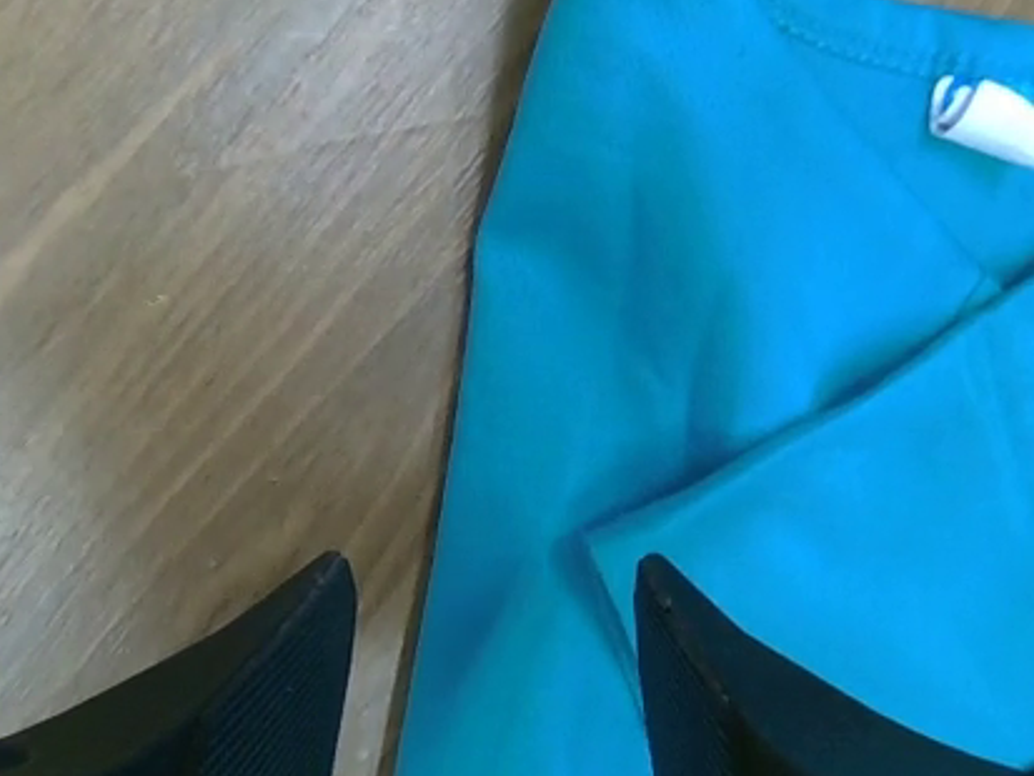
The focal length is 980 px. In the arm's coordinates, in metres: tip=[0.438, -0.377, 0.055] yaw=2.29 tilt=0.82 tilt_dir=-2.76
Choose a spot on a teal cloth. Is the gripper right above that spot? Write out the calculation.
Teal cloth: pixel (970, 421)
Where the gripper would land: (449, 541)
Gap right in the image ≈ 0.109 m
Gap up in the image ≈ 0.018 m
Image right, in the arm's axes = (cos(yaw), sin(yaw)) = (cos(2.29), sin(2.29)) = (-0.659, 0.752)
Image up, in the arm's axes = (-sin(yaw), cos(yaw)) = (-0.752, -0.659)
Move = gap right × image right + gap up × image up = 0.109 × (-0.659, 0.752) + 0.018 × (-0.752, -0.659) = (-0.085, 0.070) m
Target = tip + move = (0.438, -0.377) + (-0.085, 0.070) = (0.353, -0.307) m
Length of the move = √((-0.085)² + 0.070²) = 0.110 m
Lined up (within 0.02 m)? 0.110 ≥ 0.02, so no
